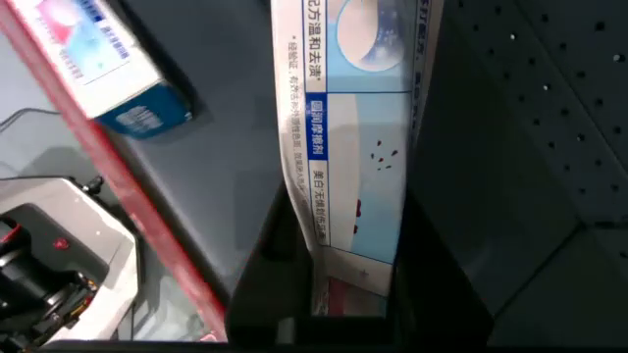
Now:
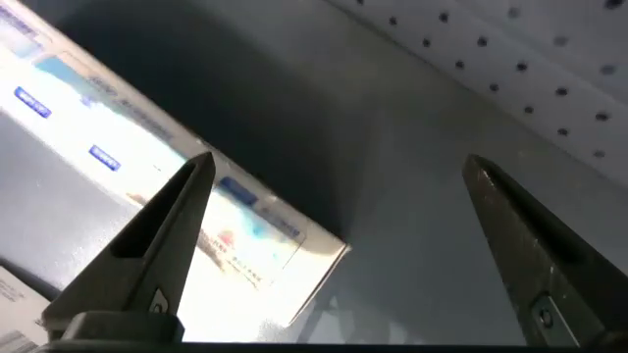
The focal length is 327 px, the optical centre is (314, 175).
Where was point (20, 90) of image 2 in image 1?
out of view
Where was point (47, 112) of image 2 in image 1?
out of view
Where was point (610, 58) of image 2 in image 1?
[563, 38]
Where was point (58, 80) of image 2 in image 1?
out of view
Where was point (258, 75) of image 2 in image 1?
out of view
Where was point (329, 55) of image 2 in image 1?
out of view
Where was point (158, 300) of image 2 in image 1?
on the gripper
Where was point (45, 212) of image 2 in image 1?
out of view
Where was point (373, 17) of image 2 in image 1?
out of view
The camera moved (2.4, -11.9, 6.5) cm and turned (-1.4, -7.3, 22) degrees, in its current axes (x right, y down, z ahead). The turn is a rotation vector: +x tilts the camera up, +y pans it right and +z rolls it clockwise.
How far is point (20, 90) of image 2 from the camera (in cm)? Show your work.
Match in image 1: out of view, so can't triangulate
Estimated depth ≈ 14.4 cm
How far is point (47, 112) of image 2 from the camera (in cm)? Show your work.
Match in image 1: out of view, so can't triangulate
Estimated depth ≈ 14.3 cm
